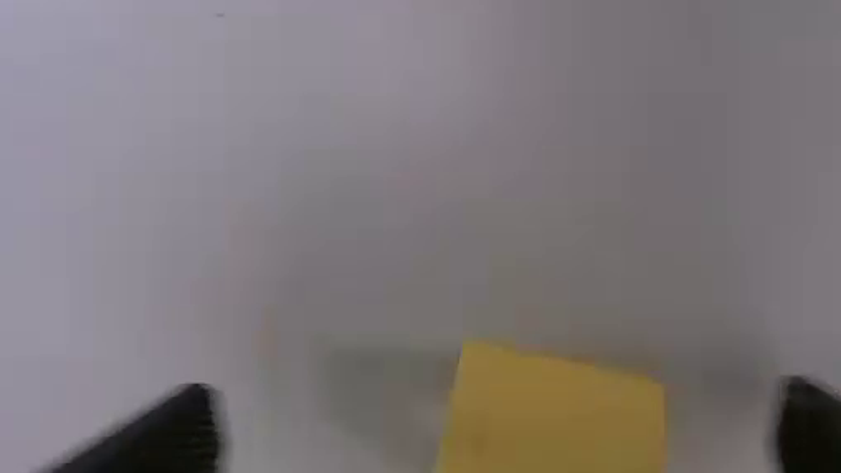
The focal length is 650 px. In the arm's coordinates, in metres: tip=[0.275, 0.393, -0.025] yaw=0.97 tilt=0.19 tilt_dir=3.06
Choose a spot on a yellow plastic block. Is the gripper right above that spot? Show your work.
Yellow plastic block: at (552, 444)
Where the gripper would land: (495, 417)
Error right in the picture ≈ 0.007 m
Error up in the picture ≈ 0.001 m
Picture right, in the arm's axes = (cos(yaw), sin(yaw)) = (cos(0.97), sin(0.97)) = (0.565, 0.825)
Picture up, in the arm's axes = (-sin(yaw), cos(yaw)) = (-0.825, 0.565)
Move = error right × picture right + error up × picture up = 0.007 × (0.565, 0.825) + 0.001 × (-0.825, 0.565) = (0.003, 0.006) m
Goal = tip + move = (0.275, 0.393) + (0.003, 0.006) = (0.278, 0.399) m
Distance to move = √(0.003² + 0.006²) = 0.007 m
Lined up (within 0.02 m)? 0.007 < 0.02, so yes
